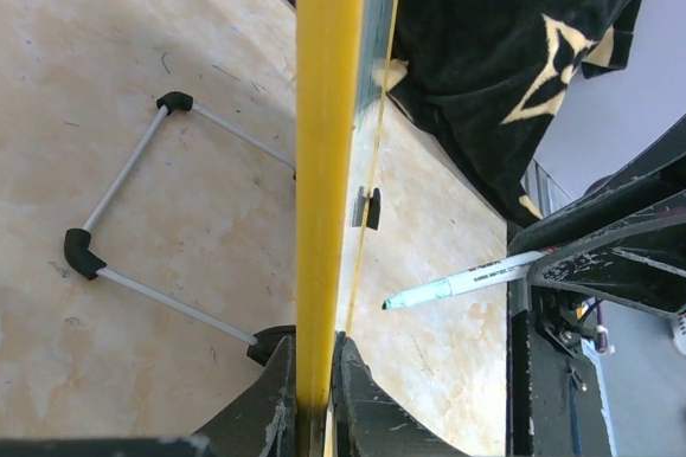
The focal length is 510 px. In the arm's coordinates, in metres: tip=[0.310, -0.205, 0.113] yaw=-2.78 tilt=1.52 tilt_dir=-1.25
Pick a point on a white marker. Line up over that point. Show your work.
White marker: pixel (507, 269)
Where the gripper would land: (177, 453)
Error right in the image ≈ 0.097 m
Error up in the image ≈ 0.067 m
Image right, in the arm's axes = (cos(yaw), sin(yaw)) = (cos(-2.78), sin(-2.78)) = (-0.935, -0.354)
Image up, in the arm's axes = (-sin(yaw), cos(yaw)) = (0.354, -0.935)
Move = error right × image right + error up × image up = 0.097 × (-0.935, -0.354) + 0.067 × (0.354, -0.935) = (-0.067, -0.097) m
New position = tip + move = (0.310, -0.205) + (-0.067, -0.097) = (0.243, -0.302) m
Distance to move = √((-0.067)² + (-0.097)²) = 0.118 m
Lined up to begin with (within 0.02 m)? 0.118 ≥ 0.02, so no
